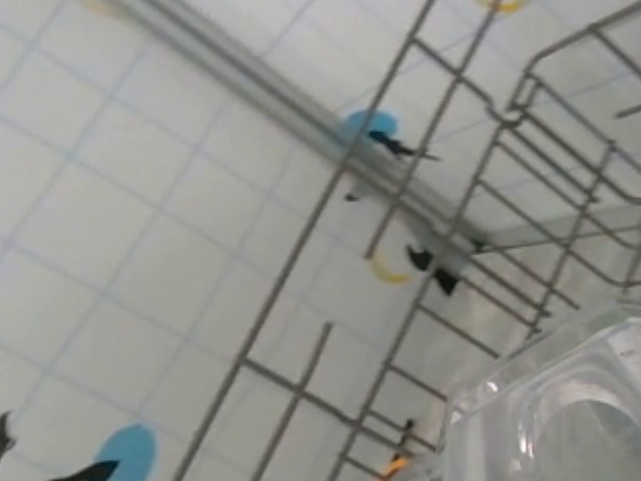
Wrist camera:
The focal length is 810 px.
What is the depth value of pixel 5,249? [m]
Roughly 0.723 m.

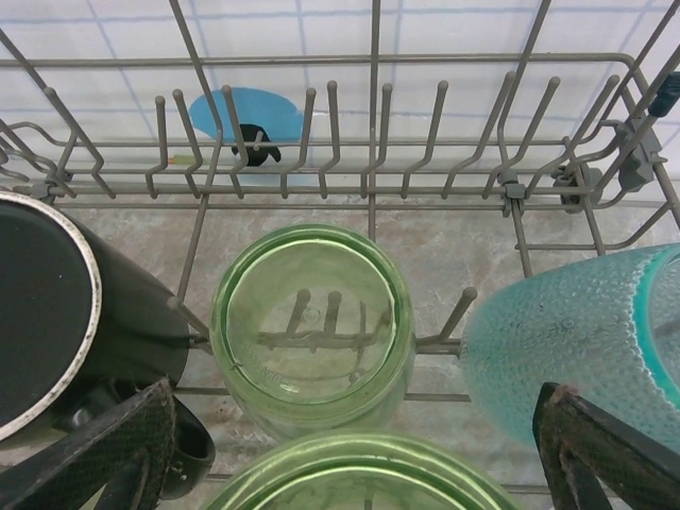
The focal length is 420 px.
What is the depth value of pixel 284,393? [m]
Roughly 0.119 m.

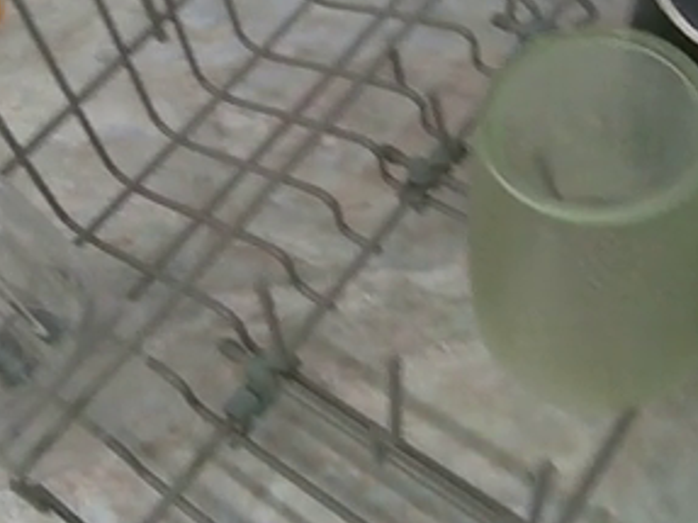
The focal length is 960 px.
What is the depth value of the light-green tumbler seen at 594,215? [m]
Roughly 0.227 m.

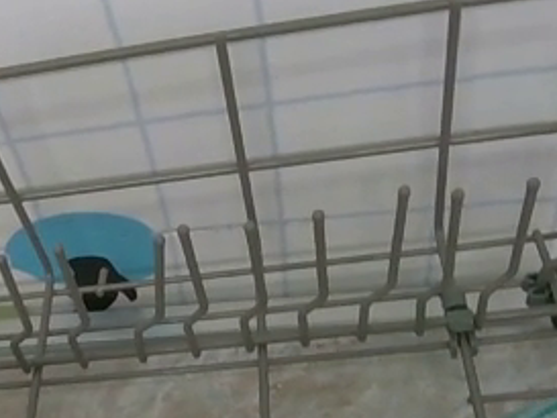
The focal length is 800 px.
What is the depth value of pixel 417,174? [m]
Roughly 0.393 m.

